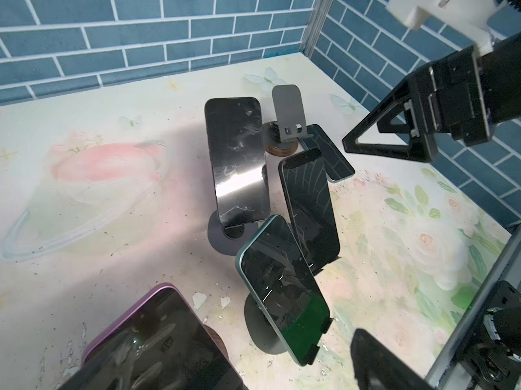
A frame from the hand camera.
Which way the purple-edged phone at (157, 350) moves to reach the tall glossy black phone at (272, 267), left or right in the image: right.
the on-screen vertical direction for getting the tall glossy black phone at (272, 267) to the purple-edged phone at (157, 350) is down
